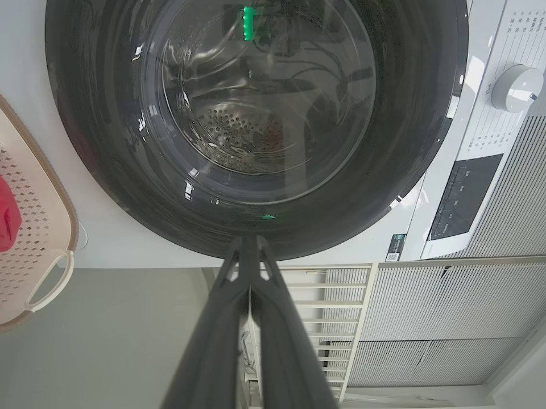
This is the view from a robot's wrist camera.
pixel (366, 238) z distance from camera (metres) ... 0.523
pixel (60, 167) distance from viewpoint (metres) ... 0.398
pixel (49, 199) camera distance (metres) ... 0.410
